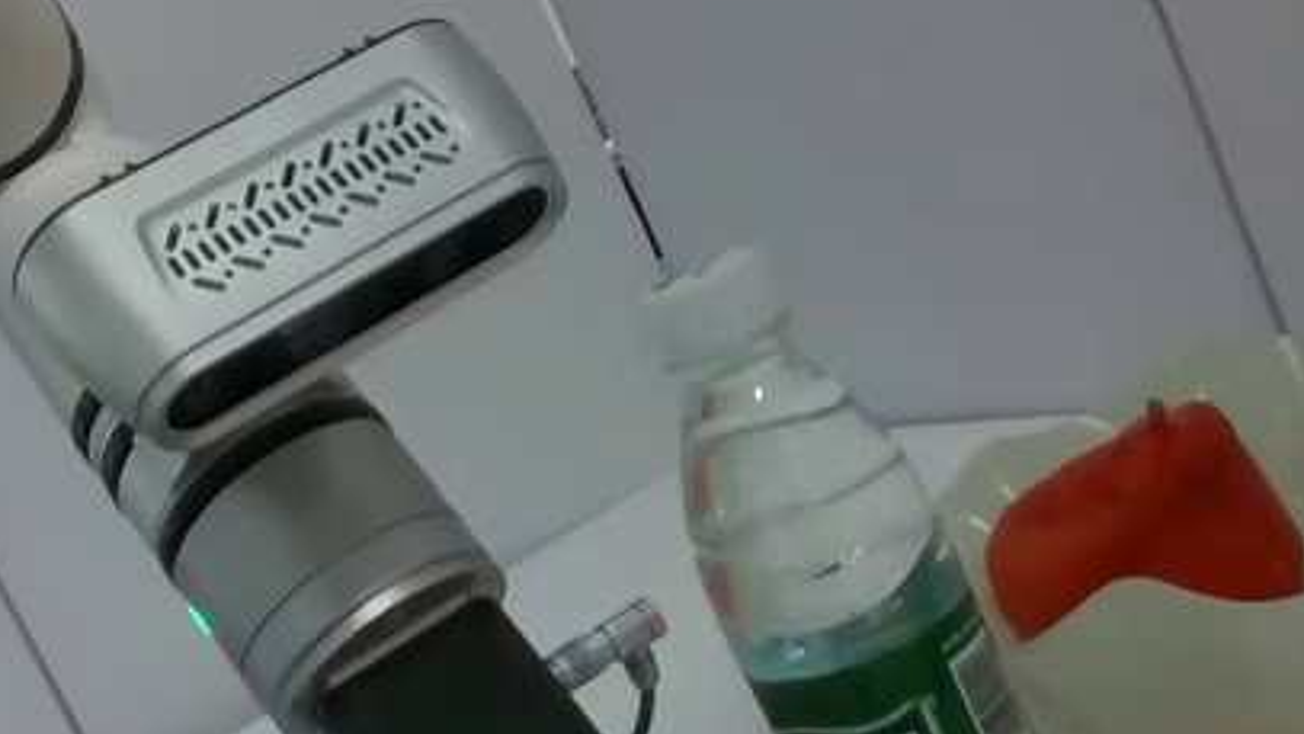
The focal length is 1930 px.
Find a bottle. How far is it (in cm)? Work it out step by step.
Position in the image: (834, 578)
Endpoints: (738, 657), (956, 555)
Apparent size = sqrt((956 - 738)^2 + (657 - 555)^2) = 241 px
True size ≈ 5.8 cm
Distance = focal length * true size / apparent size = 1930 * 5.8 / 241 = 46.4 cm
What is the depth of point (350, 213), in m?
0.352
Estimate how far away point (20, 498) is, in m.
0.980
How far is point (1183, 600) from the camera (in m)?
0.469
